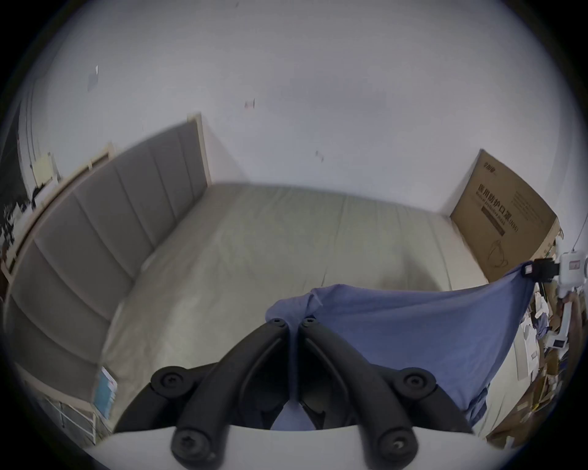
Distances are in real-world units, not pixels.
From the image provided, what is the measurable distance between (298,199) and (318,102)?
439 mm

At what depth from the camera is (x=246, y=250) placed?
1.741ft

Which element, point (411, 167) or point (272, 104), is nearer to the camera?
point (272, 104)

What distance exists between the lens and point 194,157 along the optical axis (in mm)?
670

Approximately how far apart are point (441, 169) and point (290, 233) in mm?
867

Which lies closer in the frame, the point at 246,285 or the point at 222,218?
the point at 246,285

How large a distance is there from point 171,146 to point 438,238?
4.001 ft

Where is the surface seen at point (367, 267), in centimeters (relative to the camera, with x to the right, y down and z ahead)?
(23.2, 9.9, 51.1)

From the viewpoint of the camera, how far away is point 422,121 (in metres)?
0.53

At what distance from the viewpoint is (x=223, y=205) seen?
0.70m

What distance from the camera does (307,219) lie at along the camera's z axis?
2.169 ft

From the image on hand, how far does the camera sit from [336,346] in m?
0.07

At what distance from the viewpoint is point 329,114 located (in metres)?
0.61

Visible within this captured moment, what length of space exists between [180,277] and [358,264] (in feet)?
1.79

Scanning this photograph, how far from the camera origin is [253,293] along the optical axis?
428mm

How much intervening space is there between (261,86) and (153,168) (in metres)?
0.54

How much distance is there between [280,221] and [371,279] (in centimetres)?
37.6

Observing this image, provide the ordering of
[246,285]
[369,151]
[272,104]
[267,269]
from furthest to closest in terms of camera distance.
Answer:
[369,151] → [272,104] → [267,269] → [246,285]

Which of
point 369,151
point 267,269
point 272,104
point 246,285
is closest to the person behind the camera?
point 246,285

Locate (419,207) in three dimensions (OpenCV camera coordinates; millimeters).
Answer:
(727, -166, 838)

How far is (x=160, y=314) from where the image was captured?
0.34 m

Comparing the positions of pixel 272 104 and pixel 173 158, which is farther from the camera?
pixel 272 104

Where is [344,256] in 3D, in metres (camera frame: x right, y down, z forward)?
(0.159, 0.067, 0.537)
